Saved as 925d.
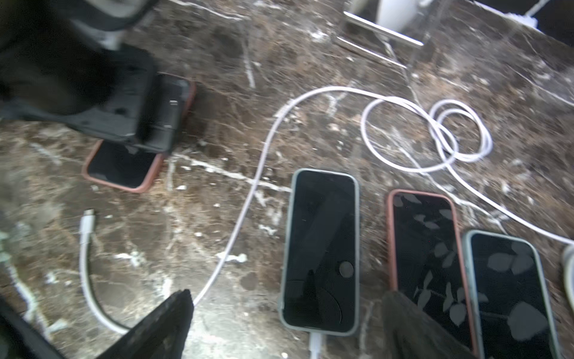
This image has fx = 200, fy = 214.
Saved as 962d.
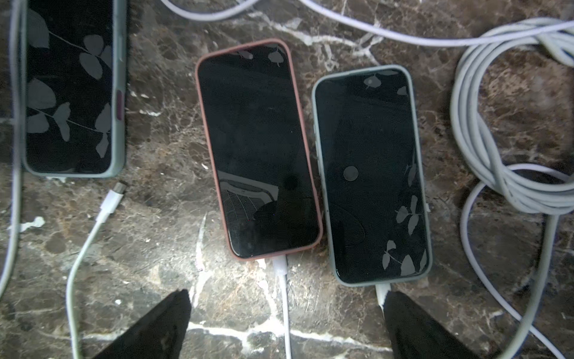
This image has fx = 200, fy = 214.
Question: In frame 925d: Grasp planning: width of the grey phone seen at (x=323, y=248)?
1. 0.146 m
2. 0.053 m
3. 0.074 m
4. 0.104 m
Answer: 3. 0.074 m

